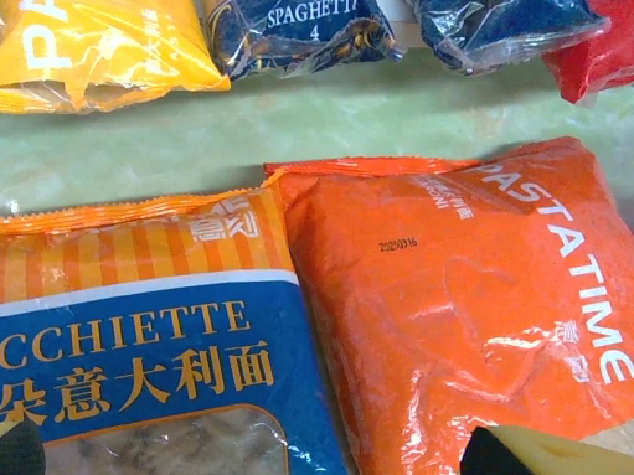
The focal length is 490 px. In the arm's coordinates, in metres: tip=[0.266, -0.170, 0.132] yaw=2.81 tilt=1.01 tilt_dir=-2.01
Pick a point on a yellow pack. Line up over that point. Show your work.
Yellow pack: at (103, 40)
Where the gripper would land: (218, 459)
Offset right in the image ~ -0.051 m
Offset up in the image ~ 0.127 m
Image right, in the arm's axes = (cos(yaw), sin(yaw)) = (cos(2.81), sin(2.81)) = (-0.946, 0.326)
Image up, in the arm's axes = (-sin(yaw), cos(yaw)) = (-0.326, -0.946)
Move = offset right * image right + offset up * image up = -0.051 * (-0.946, 0.326) + 0.127 * (-0.326, -0.946) = (0.007, -0.137) m
Goal = tip + move = (0.266, -0.170) + (0.007, -0.137) = (0.273, -0.307) m
Distance to move = sqrt(0.007**2 + (-0.137)**2) = 0.137 m
Lined up to begin with (within 0.02 m)? 0.137 >= 0.02, so no
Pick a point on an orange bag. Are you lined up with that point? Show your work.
Orange bag: at (478, 288)
Where the gripper would land: (218, 459)
Offset right in the image ~ 0.101 m
Offset up in the image ~ 0.068 m
Image right, in the arm's axes = (cos(yaw), sin(yaw)) = (cos(2.81), sin(2.81)) = (-0.946, 0.326)
Image up, in the arm's axes = (-sin(yaw), cos(yaw)) = (-0.326, -0.946)
Move = offset right * image right + offset up * image up = 0.101 * (-0.946, 0.326) + 0.068 * (-0.326, -0.946) = (-0.118, -0.031) m
Goal = tip + move = (0.266, -0.170) + (-0.118, -0.031) = (0.148, -0.201) m
Distance to move = sqrt((-0.118)**2 + (-0.031)**2) = 0.122 m
Lined up (within 0.02 m)? 0.122 >= 0.02, so no
